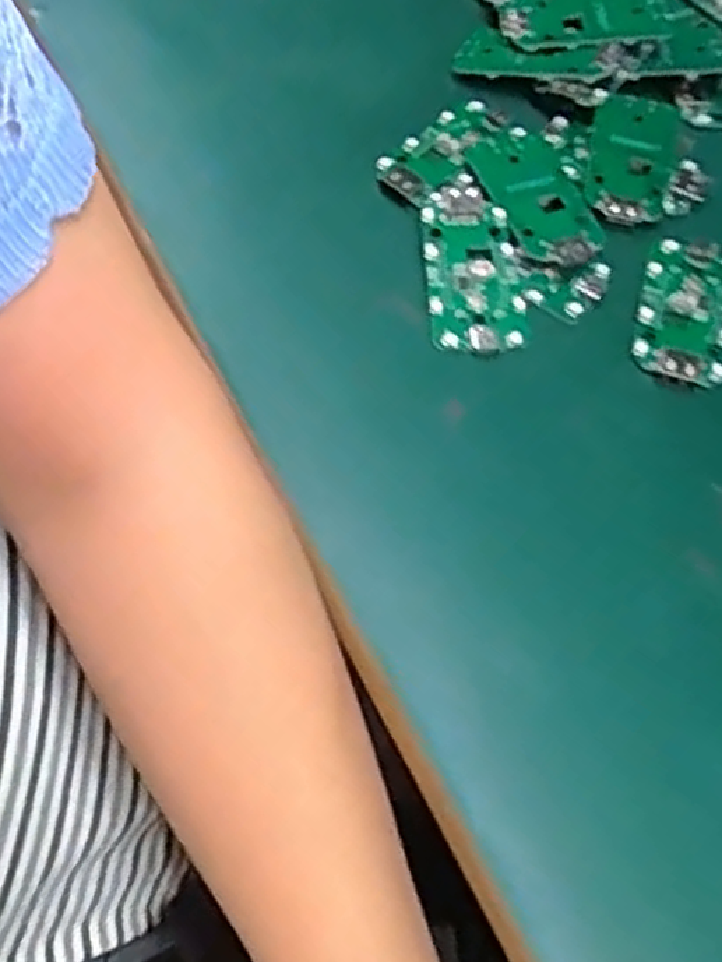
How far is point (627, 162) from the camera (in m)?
0.352
